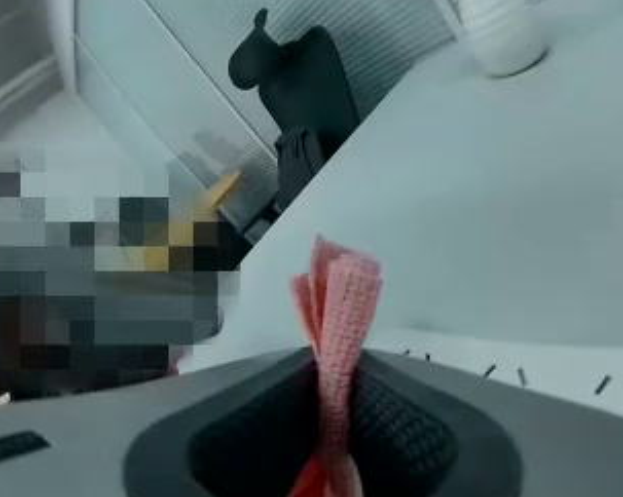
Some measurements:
cloth (x, y) = [334, 339]
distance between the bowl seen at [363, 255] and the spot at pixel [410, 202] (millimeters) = Can't see any bowl.
